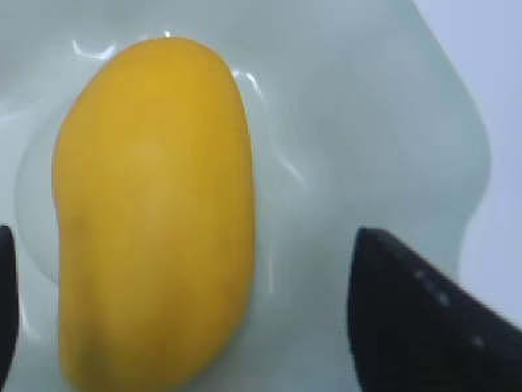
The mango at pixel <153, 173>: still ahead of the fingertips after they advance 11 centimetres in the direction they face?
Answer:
no
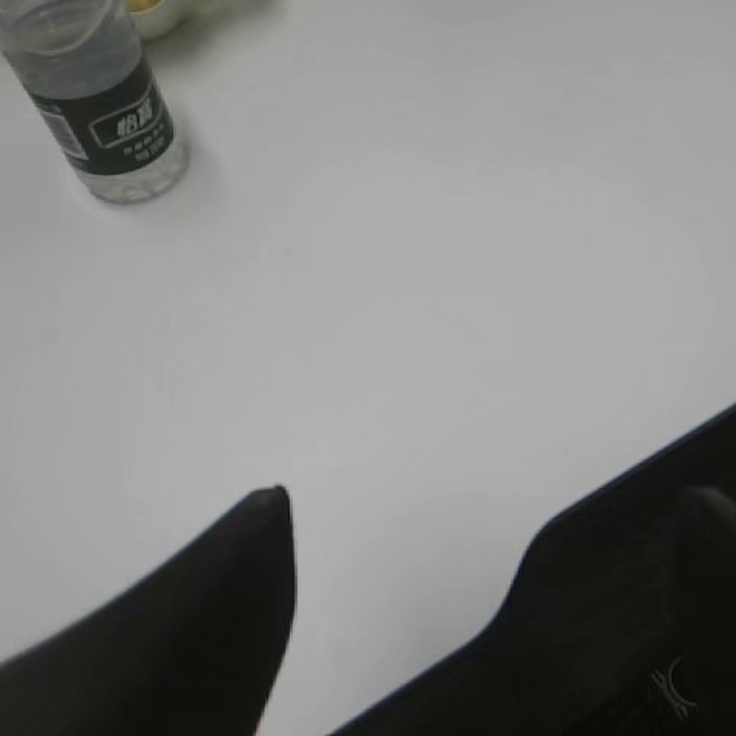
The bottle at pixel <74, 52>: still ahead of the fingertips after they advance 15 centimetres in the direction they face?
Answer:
yes
